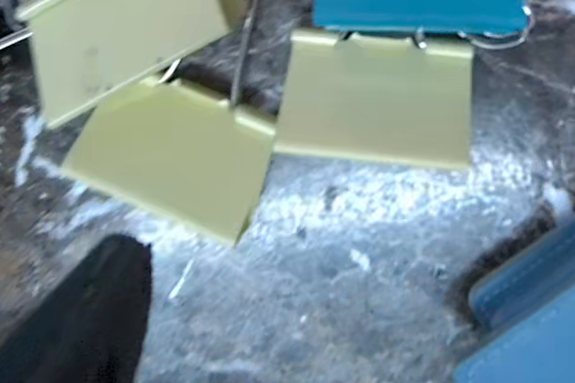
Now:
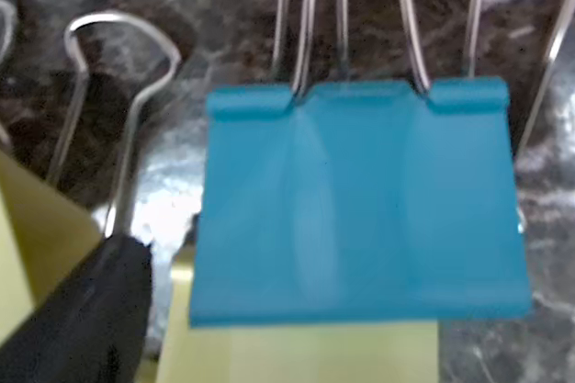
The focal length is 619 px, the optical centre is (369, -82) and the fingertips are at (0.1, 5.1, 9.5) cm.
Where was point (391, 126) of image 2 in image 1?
out of view
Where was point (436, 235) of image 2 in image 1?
out of view
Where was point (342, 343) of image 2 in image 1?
[406, 78]
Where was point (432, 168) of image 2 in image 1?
out of view
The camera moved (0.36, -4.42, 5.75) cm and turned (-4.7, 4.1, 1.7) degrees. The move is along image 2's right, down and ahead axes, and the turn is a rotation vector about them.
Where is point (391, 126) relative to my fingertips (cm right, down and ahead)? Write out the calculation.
Same point in image 1: out of view, so can't triangulate
Depth by eye ≈ 10.3 cm
Right of the camera ≈ 0.4 cm
Down from the camera ≈ 3.2 cm
From the fingertips = (right, down, depth) - fingertips = (0.4, 3.2, 10.3) - (0.1, 5.1, 9.5) = (0.3, -1.9, 0.8) cm
Would the fingertips close on that exact spot? no
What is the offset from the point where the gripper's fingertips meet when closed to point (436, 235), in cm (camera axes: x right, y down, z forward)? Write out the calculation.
Same point in image 1: out of view, so can't triangulate
Depth by eye ≈ 9.5 cm
Right of the camera ≈ 1.0 cm
Down from the camera ≈ 4.6 cm
From the fingertips = (right, down, depth) - fingertips = (1.0, 4.6, 9.5) - (0.1, 5.1, 9.5) = (0.9, -0.5, 0.0) cm
Would the fingertips close on that exact spot? yes
